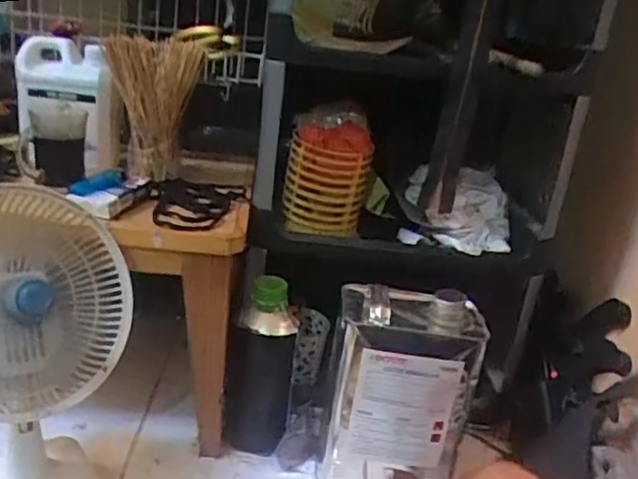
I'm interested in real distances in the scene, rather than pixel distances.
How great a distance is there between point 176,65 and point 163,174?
151 mm

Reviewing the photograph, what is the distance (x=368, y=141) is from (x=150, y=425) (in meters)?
0.48

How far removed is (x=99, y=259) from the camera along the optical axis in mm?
654

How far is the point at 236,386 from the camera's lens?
2.571 feet

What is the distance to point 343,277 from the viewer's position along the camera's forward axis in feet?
2.69

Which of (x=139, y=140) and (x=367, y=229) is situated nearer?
(x=139, y=140)

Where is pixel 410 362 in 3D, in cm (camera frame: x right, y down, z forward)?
(10.2, 13.7, 70.5)

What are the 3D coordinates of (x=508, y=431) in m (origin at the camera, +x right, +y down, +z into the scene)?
(0.273, 0.276, 0.918)

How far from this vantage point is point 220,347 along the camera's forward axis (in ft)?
2.48

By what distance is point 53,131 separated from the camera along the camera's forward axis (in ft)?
2.55

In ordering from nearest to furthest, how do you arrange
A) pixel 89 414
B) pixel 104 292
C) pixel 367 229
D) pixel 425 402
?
pixel 104 292
pixel 425 402
pixel 89 414
pixel 367 229

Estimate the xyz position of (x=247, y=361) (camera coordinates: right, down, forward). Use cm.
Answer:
(-8.8, 15.1, 76.9)

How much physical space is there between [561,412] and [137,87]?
2.194 ft

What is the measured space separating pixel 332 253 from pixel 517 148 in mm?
378

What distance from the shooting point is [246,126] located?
0.99 meters

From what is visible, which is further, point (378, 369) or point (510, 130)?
point (510, 130)

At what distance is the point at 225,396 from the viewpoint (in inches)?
30.98

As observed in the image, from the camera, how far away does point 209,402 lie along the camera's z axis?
787 mm

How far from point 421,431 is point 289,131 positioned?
1.460ft

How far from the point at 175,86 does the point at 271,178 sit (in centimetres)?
16.8

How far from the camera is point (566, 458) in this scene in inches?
30.71

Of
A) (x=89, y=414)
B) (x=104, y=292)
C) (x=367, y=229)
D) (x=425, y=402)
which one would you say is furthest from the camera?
(x=367, y=229)
